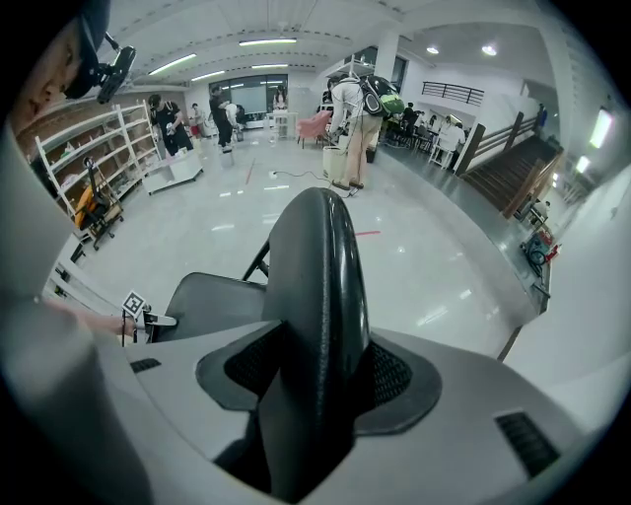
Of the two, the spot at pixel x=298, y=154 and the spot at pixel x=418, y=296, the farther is the spot at pixel x=298, y=154.
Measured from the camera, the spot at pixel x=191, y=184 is 1.76m away.
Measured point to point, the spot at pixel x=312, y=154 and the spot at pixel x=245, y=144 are 2.13m apart.
